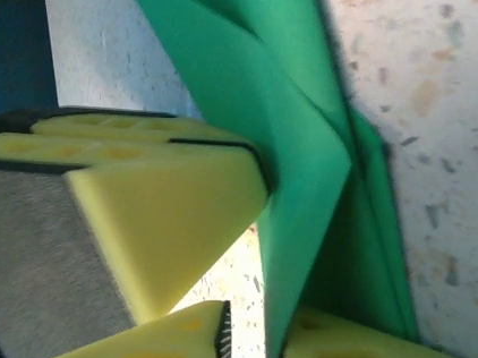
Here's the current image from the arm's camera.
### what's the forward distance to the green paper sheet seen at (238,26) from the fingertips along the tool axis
0.035m.

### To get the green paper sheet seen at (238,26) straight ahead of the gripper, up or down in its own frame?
Up.

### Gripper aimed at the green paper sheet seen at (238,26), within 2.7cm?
No.

